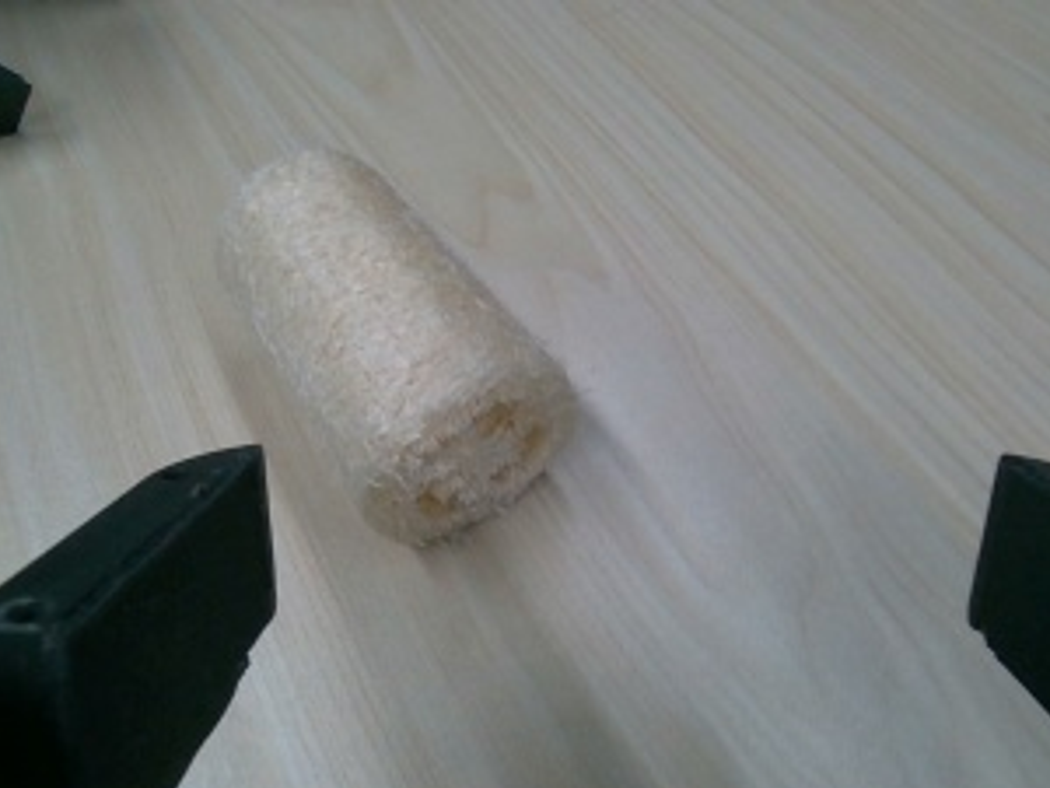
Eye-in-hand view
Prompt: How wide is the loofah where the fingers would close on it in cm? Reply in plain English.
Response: Around 4 cm, I'd say.

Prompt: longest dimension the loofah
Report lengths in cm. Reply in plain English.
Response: It's 9 cm long.

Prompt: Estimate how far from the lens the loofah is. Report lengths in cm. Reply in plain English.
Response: That's 14 cm.

